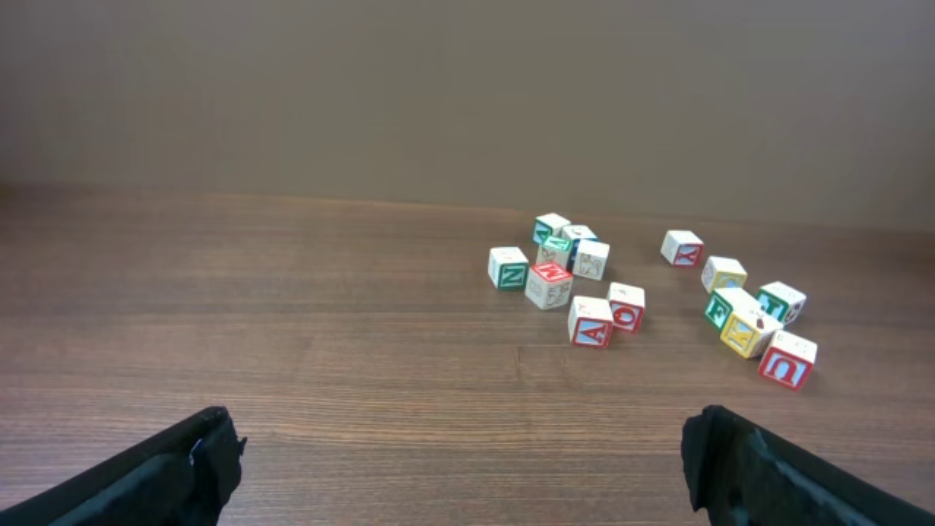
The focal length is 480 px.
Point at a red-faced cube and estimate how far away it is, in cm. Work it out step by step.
Position in the image: (786, 364)
Endpoints: (778, 381), (798, 338)
Span in pixels = sqrt((798 - 778)^2 + (381 - 338)^2) = 47 px
Physical span ≈ 3.8 cm
Depth = focal length * physical span / span in pixels = 480 * 3.8 / 47 = 38.8 cm
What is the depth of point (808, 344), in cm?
36.9
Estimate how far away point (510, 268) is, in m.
0.448
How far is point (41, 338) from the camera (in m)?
0.347
